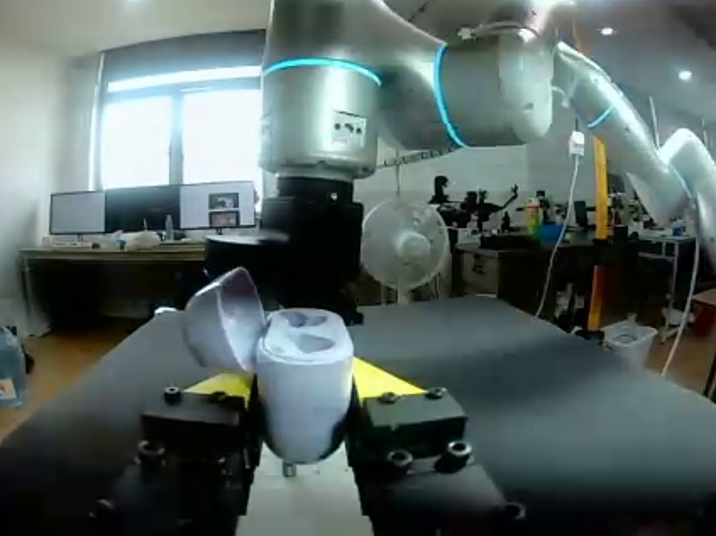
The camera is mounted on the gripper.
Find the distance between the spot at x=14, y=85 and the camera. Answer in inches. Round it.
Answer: The depth is 57 in.
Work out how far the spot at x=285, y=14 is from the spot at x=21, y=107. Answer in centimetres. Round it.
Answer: They're about 302 cm apart.
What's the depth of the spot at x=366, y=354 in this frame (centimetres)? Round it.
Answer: 47 cm or so.
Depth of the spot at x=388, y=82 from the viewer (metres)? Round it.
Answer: It's roughly 0.25 m from the lens.
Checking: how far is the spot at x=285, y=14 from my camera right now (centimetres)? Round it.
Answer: I'd estimate 22 cm.
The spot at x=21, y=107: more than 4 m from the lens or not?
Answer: No
